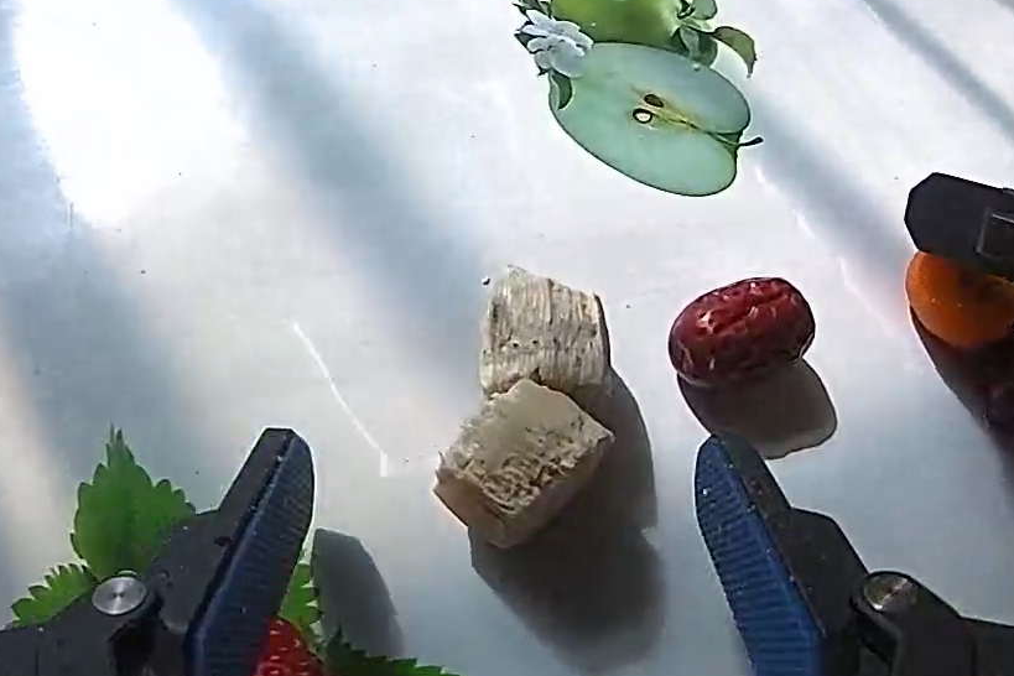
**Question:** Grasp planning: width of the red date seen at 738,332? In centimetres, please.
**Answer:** 2.0 cm.

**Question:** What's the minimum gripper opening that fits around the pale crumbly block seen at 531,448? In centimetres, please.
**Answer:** 2.6 cm.

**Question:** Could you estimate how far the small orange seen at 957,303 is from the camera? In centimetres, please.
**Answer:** 15.8 cm.

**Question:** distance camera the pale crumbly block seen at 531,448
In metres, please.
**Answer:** 0.116 m.

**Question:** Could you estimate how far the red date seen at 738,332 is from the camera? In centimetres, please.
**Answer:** 14.5 cm.

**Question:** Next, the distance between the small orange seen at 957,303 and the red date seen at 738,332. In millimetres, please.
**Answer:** 63 mm.

